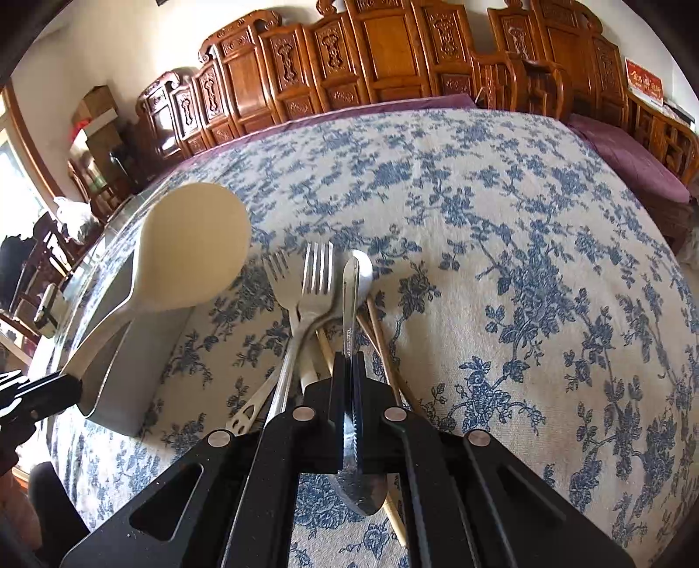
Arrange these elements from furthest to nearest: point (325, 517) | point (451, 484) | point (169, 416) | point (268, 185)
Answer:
point (268, 185), point (169, 416), point (325, 517), point (451, 484)

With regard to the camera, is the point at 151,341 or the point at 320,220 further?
the point at 320,220

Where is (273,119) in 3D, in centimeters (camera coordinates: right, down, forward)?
(-36.2, -85.6, 107.6)

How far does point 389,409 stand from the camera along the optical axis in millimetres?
82

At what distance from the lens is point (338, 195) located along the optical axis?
290 millimetres

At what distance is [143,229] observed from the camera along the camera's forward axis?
0.278 ft

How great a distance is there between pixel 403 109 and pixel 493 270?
2.882 feet

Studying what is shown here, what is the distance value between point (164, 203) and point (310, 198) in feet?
0.75

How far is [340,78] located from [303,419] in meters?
1.26

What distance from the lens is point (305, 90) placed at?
0.95m

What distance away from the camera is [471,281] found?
0.18 metres

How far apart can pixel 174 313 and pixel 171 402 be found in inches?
3.27

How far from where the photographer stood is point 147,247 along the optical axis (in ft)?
0.28

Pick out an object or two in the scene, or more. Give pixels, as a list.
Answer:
- metal spoon (350, 315)

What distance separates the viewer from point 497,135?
319 mm

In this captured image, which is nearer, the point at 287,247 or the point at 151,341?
the point at 151,341

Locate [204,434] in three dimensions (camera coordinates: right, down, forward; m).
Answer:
(-0.104, 0.101, 0.157)

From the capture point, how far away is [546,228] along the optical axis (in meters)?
0.19
